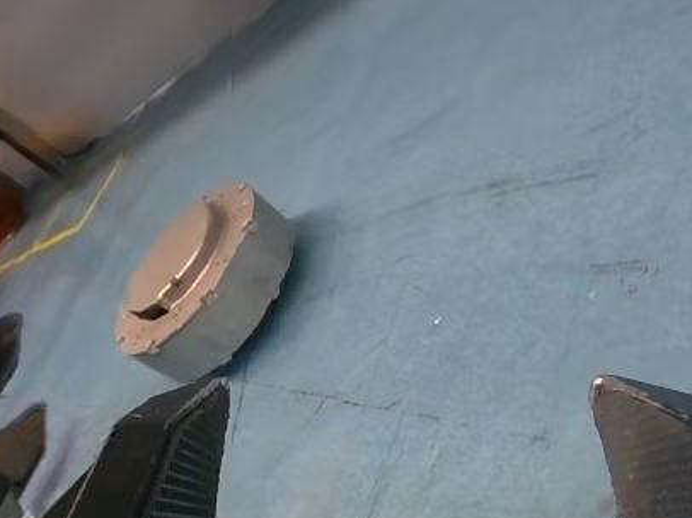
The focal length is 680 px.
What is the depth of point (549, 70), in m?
0.253
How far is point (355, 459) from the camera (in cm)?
21.0
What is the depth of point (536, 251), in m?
0.204
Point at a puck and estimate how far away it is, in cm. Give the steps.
Location: (203, 278)
Edges: (150, 368), (263, 197)
Apparent size = √((263 - 150)² + (368 - 197)²) = 205 px
Real size ≈ 8.9 cm
Distance from the camera = focal length · real size / apparent size = 680 · 8.9 / 205 = 29.5 cm
